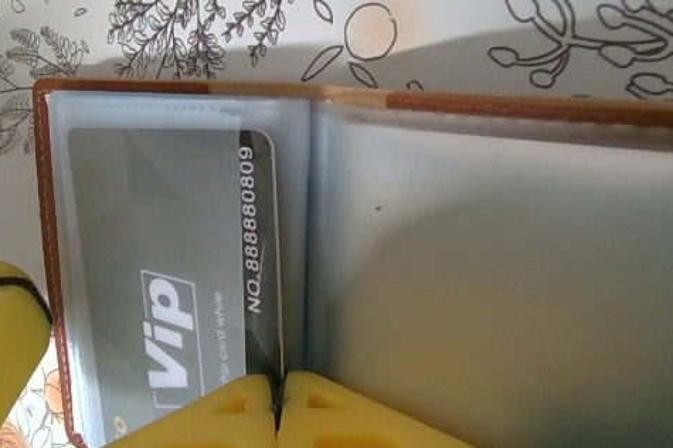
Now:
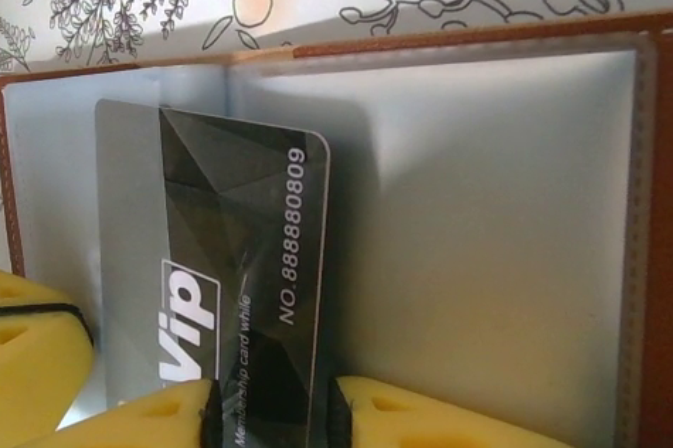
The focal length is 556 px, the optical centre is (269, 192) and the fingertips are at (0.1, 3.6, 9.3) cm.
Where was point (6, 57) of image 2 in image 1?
[53, 71]
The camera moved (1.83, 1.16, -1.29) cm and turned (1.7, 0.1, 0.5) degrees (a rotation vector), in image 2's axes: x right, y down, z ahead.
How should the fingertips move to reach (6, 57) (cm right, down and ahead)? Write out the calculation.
Match in image 1: (53, 71)
Lens distortion: small
Corrected for the turn = (53, 71) rotated by (-1.7, -0.1, -0.5) degrees = (52, 90)
Shift in x = 52 − 6 = 46 px
Pixels from centre = 52 − 269 = -217 px
Depth = (focal length × move right − pixels from centre × move ahead) ÷ shift = (556 × 1.83 − (-217) × (-1.29)) ÷ 46 = (1017.48 − 279.93) ÷ 46 = 737.55 ÷ 46 = 16.0 cm
Right of the camera = (x − centre x) × depth ÷ focal length = (6 − 269) × 16.0 ÷ 556 = -7.6 cm
Down from the camera = (y − centre y) × depth ÷ focal length = (57 − 192) × 16.0 ÷ 556 = -3.9 cm
From the fingertips = (right, down, depth) − fingertips = (-7.6, -3.9, 16.0) − (0.1, 3.6, 9.3) = (-7.7, -7.5, 6.7) cm
Would closing now pinch that exact spot? no
